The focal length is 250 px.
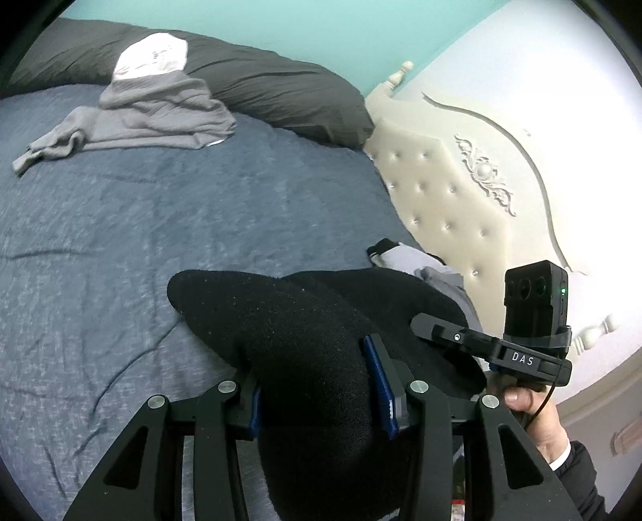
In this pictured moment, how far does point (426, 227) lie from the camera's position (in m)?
0.88

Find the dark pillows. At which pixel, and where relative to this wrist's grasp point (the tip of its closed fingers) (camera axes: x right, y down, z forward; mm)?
[281,88], offset (-143, -669, 532)

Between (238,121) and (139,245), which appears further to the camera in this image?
(238,121)

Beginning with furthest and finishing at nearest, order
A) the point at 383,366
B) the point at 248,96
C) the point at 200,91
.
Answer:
the point at 248,96, the point at 200,91, the point at 383,366

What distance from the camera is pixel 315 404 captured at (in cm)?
8.0

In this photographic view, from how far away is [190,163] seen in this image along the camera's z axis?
0.46 metres

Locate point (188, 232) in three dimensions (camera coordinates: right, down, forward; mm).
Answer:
(-230, -71, 377)

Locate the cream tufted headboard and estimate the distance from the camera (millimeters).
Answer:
[441, 192], 819 millimeters

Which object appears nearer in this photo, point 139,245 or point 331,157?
point 139,245

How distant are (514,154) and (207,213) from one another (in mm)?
953

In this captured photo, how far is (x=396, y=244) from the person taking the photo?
62.3cm

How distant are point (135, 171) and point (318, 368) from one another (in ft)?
1.67

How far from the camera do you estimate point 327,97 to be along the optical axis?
0.76 m

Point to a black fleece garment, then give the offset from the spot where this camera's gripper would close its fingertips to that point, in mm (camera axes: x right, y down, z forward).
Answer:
(305, 344), offset (-6, -8, -39)

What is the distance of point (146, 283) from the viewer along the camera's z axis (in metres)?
0.29

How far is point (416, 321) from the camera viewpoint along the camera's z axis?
17.1 cm

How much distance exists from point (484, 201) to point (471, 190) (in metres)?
0.06

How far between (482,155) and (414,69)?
676 mm

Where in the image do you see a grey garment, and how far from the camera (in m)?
(152,116), 0.402 m

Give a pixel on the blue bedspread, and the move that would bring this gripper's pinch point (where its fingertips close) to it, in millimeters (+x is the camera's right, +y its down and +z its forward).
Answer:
(160,224), offset (-273, -118, 215)

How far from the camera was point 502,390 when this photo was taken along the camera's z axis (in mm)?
166

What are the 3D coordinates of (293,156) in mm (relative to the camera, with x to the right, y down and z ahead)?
(-98, -387, 743)
